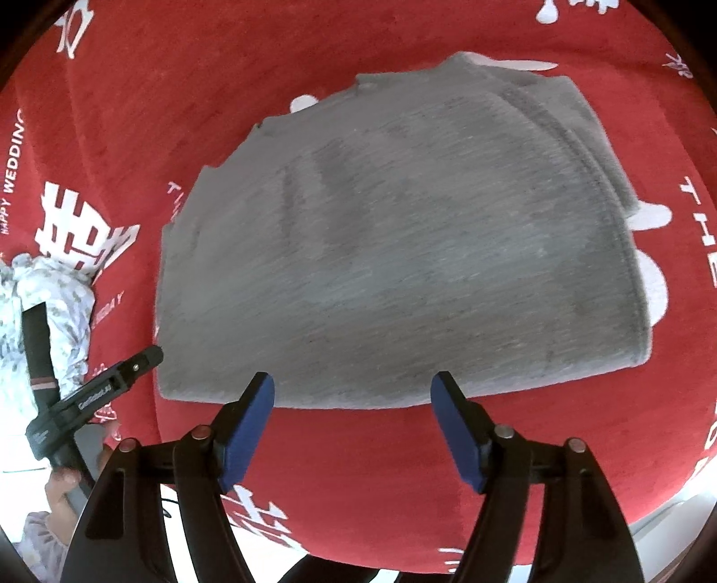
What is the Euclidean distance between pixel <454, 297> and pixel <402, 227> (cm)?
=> 5.3 cm
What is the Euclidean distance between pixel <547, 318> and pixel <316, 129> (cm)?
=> 24.5 cm
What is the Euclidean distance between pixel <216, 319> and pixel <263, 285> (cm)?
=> 6.8 cm
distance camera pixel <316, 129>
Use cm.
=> 22.3 cm
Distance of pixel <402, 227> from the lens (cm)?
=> 16.3 cm
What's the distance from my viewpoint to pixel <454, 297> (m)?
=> 0.152 m
